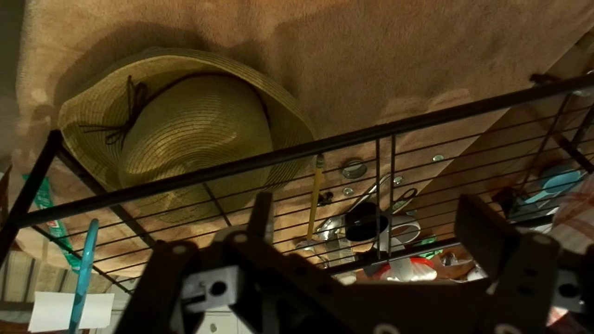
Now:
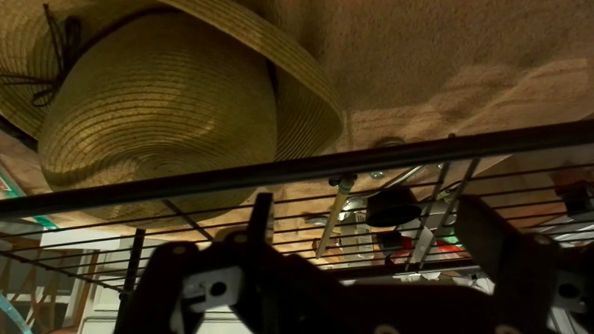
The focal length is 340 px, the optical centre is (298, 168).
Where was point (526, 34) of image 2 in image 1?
[422, 75]
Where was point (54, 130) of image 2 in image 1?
[138, 145]
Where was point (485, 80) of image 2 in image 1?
[407, 108]
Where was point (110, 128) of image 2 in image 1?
[176, 138]
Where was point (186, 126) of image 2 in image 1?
[220, 136]
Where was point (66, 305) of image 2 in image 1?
out of view
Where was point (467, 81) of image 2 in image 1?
[395, 109]
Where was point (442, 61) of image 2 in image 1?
[376, 96]
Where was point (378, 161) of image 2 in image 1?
[336, 143]
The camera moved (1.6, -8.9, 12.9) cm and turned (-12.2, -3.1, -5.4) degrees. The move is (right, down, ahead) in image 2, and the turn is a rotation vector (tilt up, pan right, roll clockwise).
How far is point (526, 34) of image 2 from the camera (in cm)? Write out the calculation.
In image 1: (422, 75)
Lens distortion: small
With the camera's turn undone = (422, 75) rotated by (12.2, 3.1, 5.4) degrees = (468, 3)
Shift in x = 468 - 526 = -58 px
Pixels from centre = 468 - 298 = 170 px
Depth = (focal length · move right - pixels from centre · move ahead) / shift = (340 · 1.6 - 170 · 12.9) / (-58) = (544 - 2193) / (-58) = -1649 / (-58) = 28.4 cm
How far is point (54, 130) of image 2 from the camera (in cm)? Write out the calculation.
In image 1: (138, 145)
Lens distortion: small
With the camera's turn undone = (138, 145) rotated by (12.2, 3.1, 5.4) degrees = (160, 57)
Shift in x = 160 - 54 = 106 px
Pixels from centre = 160 - 298 = -138 px
Depth = (focal length · move right - pixels from centre · move ahead) / shift = (340 · 1.6 - (-138) · 12.9) / 106 = (544 - (-1780.2)) / 106 = 2324.2 / 106 = 21.9 cm
